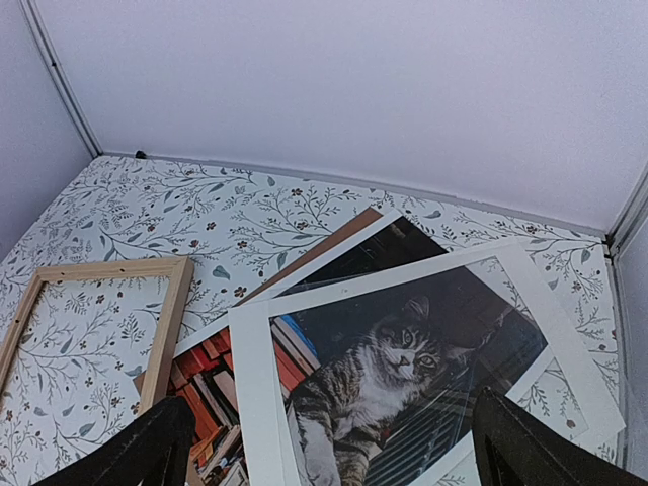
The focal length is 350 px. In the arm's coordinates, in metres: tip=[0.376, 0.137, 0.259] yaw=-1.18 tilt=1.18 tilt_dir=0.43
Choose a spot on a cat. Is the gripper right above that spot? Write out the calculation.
Cat: at (351, 399)
Where the gripper would land: (356, 471)
Error right in the picture ≈ -0.001 m
Error up in the picture ≈ 0.075 m
Picture right, in the arm's axes = (cos(yaw), sin(yaw)) = (cos(-1.18), sin(-1.18)) = (0.381, -0.925)
Picture up, in the arm's axes = (-sin(yaw), cos(yaw)) = (0.925, 0.381)
Move = error right * picture right + error up * picture up = -0.001 * (0.381, -0.925) + 0.075 * (0.925, 0.381) = (0.069, 0.029) m
Target = tip + move = (0.376, 0.137) + (0.069, 0.029) = (0.445, 0.166) m
Distance to move = sqrt(0.069^2 + 0.029^2) = 0.075 m
Lined up (within 0.02 m)? 0.075 >= 0.02, so no
